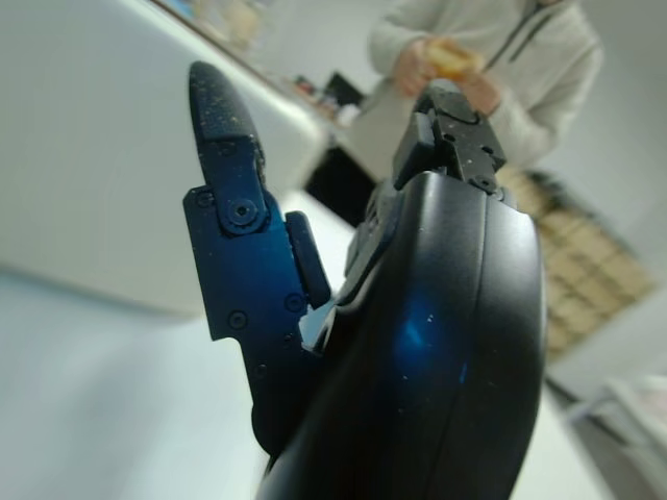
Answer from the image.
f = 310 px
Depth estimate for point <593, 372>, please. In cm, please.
298.8 centimetres
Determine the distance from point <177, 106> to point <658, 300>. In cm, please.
387.5 centimetres
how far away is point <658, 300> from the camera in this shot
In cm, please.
259.7 centimetres
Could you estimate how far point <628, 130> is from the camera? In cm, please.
262.8 centimetres
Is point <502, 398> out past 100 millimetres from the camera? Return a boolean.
false
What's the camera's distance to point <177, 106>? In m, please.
0.143 metres
